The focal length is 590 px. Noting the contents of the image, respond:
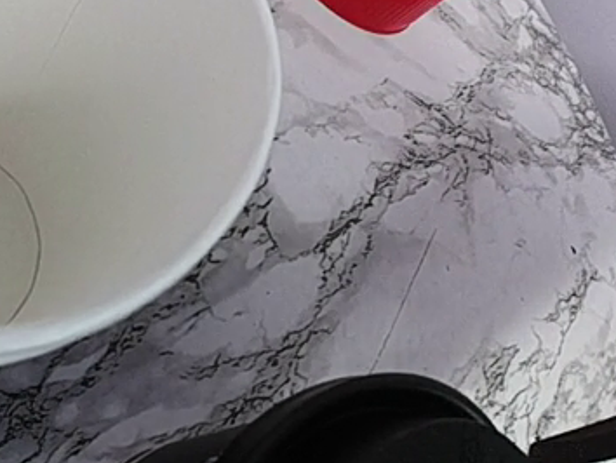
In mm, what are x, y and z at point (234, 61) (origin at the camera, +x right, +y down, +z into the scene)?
(-11, -27, 89)

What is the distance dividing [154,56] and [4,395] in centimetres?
11.6

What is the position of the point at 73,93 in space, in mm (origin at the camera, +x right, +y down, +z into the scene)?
(-52, -32, 123)

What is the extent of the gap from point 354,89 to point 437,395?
0.221 metres

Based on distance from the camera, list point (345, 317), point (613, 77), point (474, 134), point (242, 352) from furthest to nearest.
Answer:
point (613, 77) > point (474, 134) > point (345, 317) > point (242, 352)

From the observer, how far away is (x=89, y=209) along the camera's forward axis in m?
0.132

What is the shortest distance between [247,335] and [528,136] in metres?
0.281

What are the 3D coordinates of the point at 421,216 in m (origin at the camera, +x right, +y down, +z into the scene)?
(0.058, -0.008, 0.297)

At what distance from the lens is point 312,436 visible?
8.5 centimetres

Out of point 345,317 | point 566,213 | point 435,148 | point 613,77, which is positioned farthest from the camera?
point 613,77

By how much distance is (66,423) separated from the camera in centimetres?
16.5

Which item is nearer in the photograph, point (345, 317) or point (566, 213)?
point (345, 317)

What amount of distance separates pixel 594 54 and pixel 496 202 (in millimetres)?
329

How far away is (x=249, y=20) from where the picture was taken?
8.8 cm

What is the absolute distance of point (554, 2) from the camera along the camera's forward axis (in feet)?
1.880

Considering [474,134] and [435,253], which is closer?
[435,253]

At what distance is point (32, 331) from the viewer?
0.054 m

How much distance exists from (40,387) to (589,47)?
0.600 metres

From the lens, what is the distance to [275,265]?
0.233m

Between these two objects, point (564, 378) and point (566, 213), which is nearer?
point (564, 378)

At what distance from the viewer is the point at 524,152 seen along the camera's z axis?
1.280 ft

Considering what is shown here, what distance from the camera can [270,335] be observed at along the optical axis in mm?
221

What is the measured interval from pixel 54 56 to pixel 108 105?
1.8 cm
